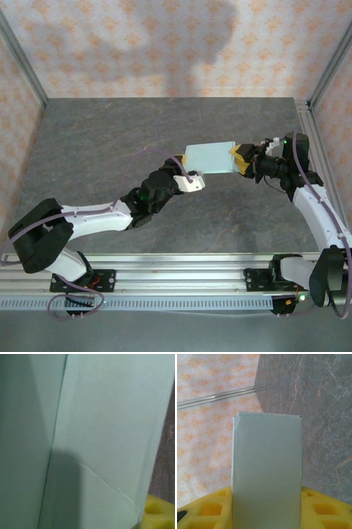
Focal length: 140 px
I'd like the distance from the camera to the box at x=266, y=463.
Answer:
About 8.4 cm
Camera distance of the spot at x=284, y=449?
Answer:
About 8.5 cm
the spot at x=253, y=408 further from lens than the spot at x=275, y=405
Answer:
Yes
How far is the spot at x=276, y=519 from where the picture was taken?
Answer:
About 8.4 cm
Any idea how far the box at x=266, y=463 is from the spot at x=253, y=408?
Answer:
About 86.6 cm
